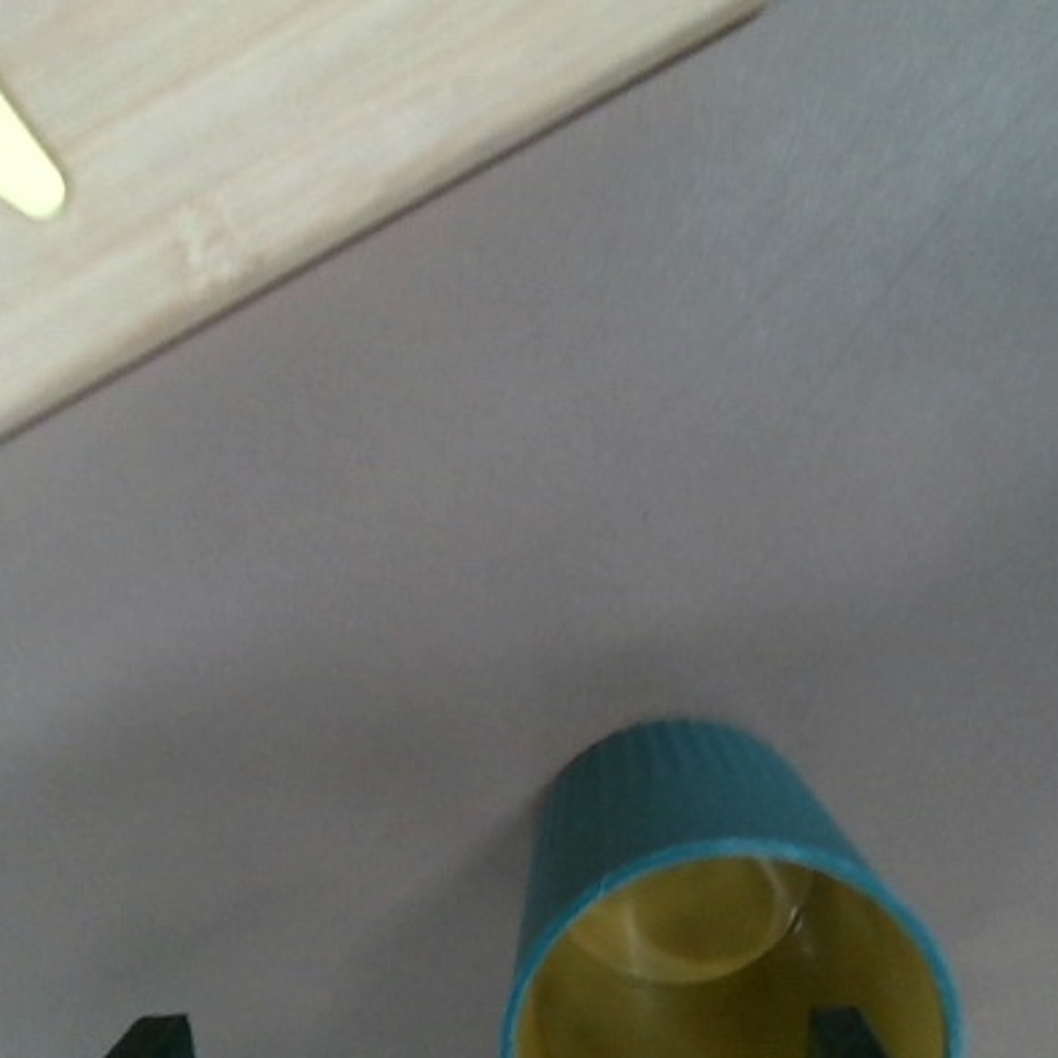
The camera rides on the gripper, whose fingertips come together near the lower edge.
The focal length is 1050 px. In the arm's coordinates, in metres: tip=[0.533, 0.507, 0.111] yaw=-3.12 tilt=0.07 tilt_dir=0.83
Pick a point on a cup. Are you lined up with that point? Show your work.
Cup: at (706, 908)
Going straight down, the gripper lands at: (514, 972)
Offset right in the image ≈ 0.040 m
Offset up in the image ≈ -0.024 m (measured parallel to the ground, though from here the point appears above the landing spot)
Image right, in the arm's axes = (cos(yaw), sin(yaw)) = (cos(-3.12), sin(-3.12)) = (-1.000, -0.022)
Image up, in the arm's axes = (-sin(yaw), cos(yaw)) = (0.022, -1.000)
Move = offset right × image right + offset up × image up = 0.040 × (-1.000, -0.022) + (-0.024) × (0.022, -1.000) = (-0.041, 0.023) m
New position = tip + move = (0.533, 0.507) + (-0.041, 0.023) = (0.492, 0.530) m
Distance to move = √((-0.041)² + 0.023²) = 0.047 m
Lined up (within 0.02 m)? 0.047 ≥ 0.02, so no
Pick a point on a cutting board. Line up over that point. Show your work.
Cutting board: at (227, 135)
Going straight down, the gripper lands at: (514, 972)
Offset right in the image ≈ -0.067 m
Offset up in the image ≈ 0.161 m
Image right, in the arm's axes = (cos(yaw), sin(yaw)) = (cos(-3.12), sin(-3.12)) = (-1.000, -0.022)
Image up, in the arm's axes = (-sin(yaw), cos(yaw)) = (0.022, -1.000)
Move = offset right × image right + offset up × image up = -0.067 × (-1.000, -0.022) + 0.161 × (0.022, -1.000) = (0.071, -0.160) m
New position = tip + move = (0.533, 0.507) + (0.071, -0.160) = (0.604, 0.347) m
Distance to move = √(0.071² + (-0.160)²) = 0.175 m
Lined up before moving (within 0.02 m)? 0.175 ≥ 0.02, so no
